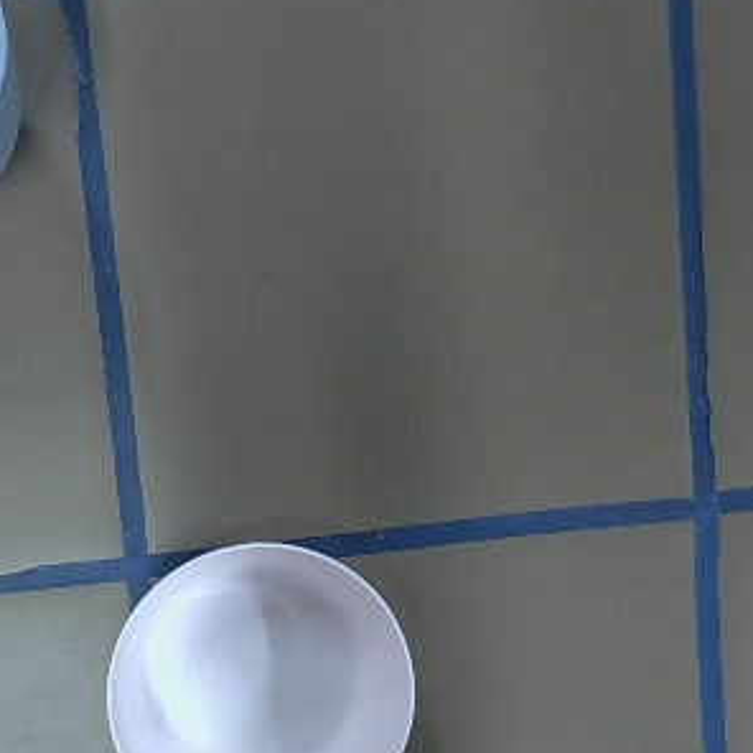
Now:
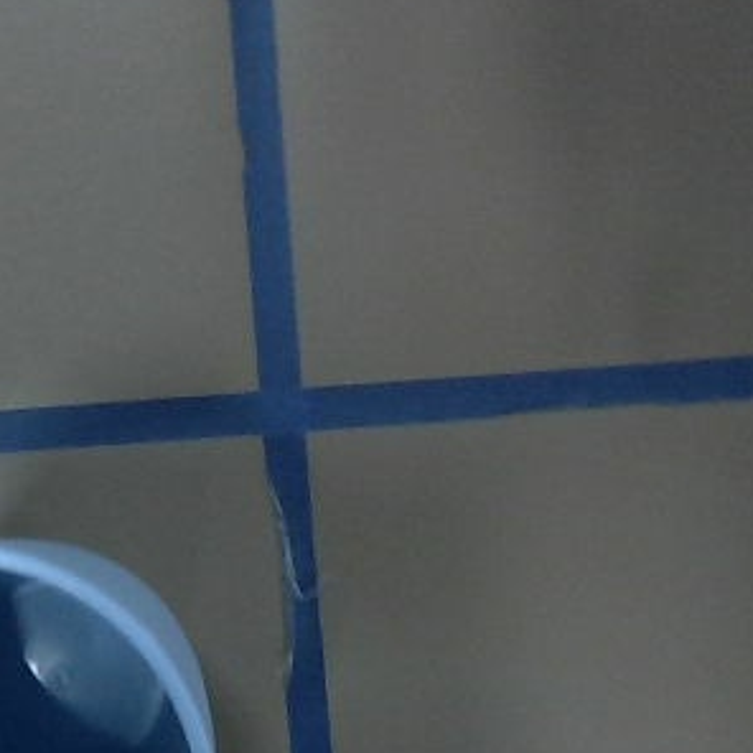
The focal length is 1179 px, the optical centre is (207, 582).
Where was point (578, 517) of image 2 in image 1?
[242, 31]
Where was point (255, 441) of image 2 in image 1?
out of view
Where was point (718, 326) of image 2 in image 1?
out of view
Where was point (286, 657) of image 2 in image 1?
[77, 120]
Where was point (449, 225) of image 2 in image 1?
out of view
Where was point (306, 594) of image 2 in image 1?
[87, 81]
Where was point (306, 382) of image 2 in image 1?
out of view
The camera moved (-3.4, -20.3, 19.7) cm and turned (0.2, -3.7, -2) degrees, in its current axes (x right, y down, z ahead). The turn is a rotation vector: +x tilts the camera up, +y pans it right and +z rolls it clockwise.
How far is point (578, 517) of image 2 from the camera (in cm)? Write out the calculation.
In image 1: (242, 31)
Lens distortion: small
With the camera's turn undone = (242, 31) rotated by (-0.2, 3.7, 2) degrees = (338, 36)
Disparity in y = 36 - 517 = -481 px
Pixels from centre = 36 - 582 = -546 px
Depth = (focal length × move down - pixels from centre × move ahead) / disparity = (1179 × (-20.3) - (-546) × 19.7) / (-481) = (-23933.7 - (-10756.2)) / (-481) = -13177.5 / (-481) = 27.4 cm
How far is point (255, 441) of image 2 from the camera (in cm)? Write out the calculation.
In image 1: out of view, so can't triangulate
Estimated depth ≈ 27.4 cm
